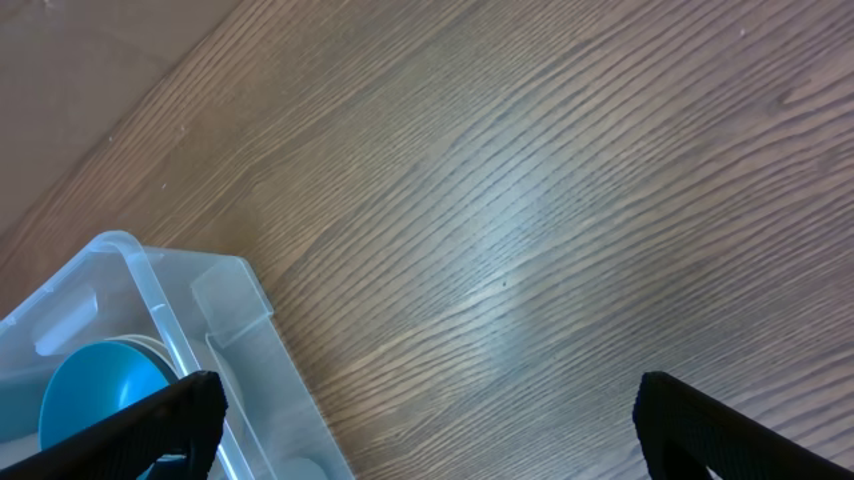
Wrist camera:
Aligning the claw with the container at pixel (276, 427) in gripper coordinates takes 0.15 m left and 0.27 m down.
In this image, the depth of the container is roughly 0.42 m.
